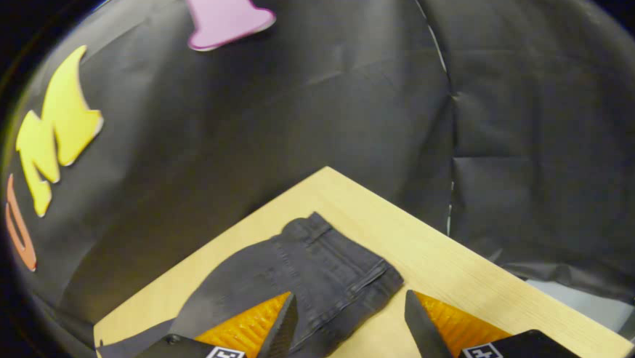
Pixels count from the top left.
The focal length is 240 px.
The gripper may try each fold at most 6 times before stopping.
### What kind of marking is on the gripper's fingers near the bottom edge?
Each one carries a black and white square marker, partly cut off by the bottom edge.

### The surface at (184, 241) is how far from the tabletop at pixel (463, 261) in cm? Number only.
52.8

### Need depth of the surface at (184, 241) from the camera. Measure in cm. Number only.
45.4

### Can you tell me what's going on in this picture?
A gripper with two orange-padded fingers is held over a dark folded garment on a light wooden table, with black sheeting and colourful cut-out letters behind it.

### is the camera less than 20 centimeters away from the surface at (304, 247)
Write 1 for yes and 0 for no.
0

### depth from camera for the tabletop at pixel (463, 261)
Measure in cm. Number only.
18.2

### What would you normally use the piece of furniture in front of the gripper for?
Putting things on to work

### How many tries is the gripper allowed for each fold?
6 tries

